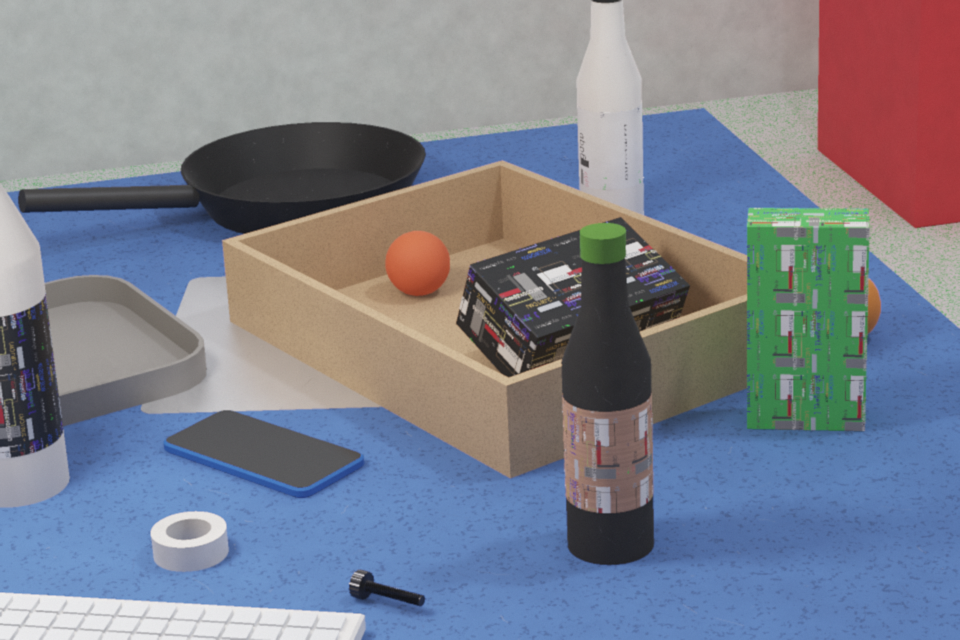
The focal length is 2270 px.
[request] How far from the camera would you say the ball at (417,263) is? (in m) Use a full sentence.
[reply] The estimated depth of the ball at (417,263) from the camera is 1.96 m.
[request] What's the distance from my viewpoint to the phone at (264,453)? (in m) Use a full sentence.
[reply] The phone at (264,453) is at a depth of 1.71 m.
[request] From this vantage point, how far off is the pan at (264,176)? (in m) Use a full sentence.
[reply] The camera is separated from the pan at (264,176) by 2.31 m.
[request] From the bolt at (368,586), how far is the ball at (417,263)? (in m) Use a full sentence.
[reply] The distance separating the bolt at (368,586) and the ball at (417,263) is roughly 0.51 m.
